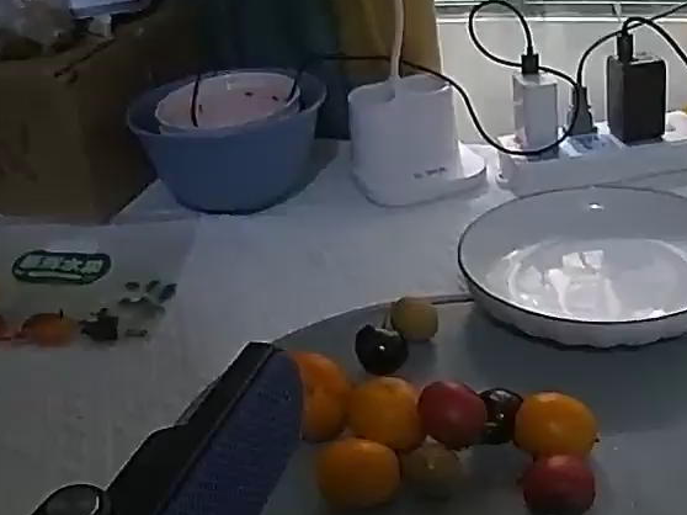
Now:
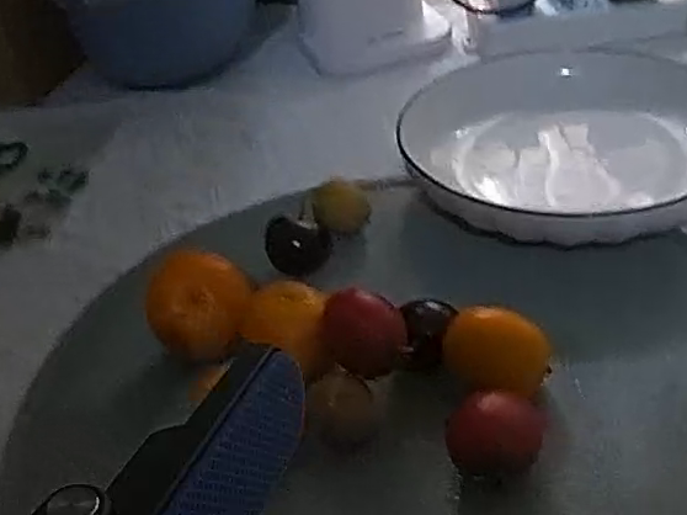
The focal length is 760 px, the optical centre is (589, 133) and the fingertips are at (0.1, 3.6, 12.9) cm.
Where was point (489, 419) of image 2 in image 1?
[556, 473]
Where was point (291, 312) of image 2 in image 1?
[388, 399]
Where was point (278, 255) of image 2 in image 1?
[366, 357]
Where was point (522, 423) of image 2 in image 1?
[582, 475]
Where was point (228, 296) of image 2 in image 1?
[333, 388]
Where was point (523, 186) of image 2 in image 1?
[563, 300]
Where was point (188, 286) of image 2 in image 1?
[303, 379]
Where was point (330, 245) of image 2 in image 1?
[407, 349]
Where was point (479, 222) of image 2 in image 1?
[531, 330]
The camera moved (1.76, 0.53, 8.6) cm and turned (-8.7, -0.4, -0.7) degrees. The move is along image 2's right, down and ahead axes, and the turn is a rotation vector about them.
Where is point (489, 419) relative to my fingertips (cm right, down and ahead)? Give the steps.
In image 1: (556, 473)
Lens distortion: too large to triangulate
Depth by eye: about 22.2 cm
Right of the camera: about -3.1 cm
Down from the camera: about 8.8 cm
Offset = (right, down, depth) - fingertips = (-3.1, 8.8, 22.2) - (0.1, 3.6, 12.9) = (-3.2, 5.2, 9.3) cm
Between the fingers? no
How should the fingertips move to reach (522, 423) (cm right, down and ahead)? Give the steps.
In image 1: (582, 475)
Lens distortion: too large to triangulate
Depth by eye: about 22.4 cm
Right of the camera: about -2.1 cm
Down from the camera: about 9.0 cm
Offset = (right, down, depth) - fingertips = (-2.1, 9.0, 22.4) - (0.1, 3.6, 12.9) = (-2.2, 5.4, 9.5) cm
Between the fingers? no
